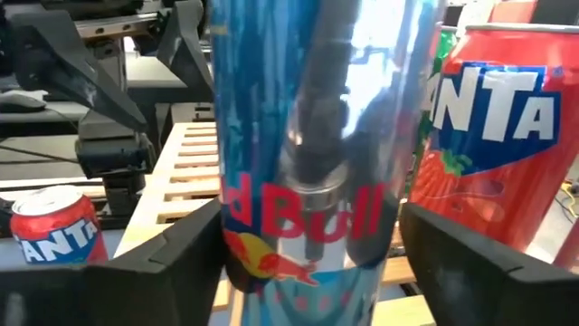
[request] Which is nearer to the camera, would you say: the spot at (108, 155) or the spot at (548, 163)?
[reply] The spot at (548, 163)
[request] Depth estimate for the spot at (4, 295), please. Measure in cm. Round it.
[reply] 4 cm
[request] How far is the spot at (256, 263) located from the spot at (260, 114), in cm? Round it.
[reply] 4 cm
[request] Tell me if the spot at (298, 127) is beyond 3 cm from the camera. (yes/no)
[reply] Yes
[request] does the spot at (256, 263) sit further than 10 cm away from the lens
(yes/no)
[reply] No
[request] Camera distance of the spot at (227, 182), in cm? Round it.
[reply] 8 cm
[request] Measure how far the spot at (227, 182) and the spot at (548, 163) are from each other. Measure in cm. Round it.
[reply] 13 cm
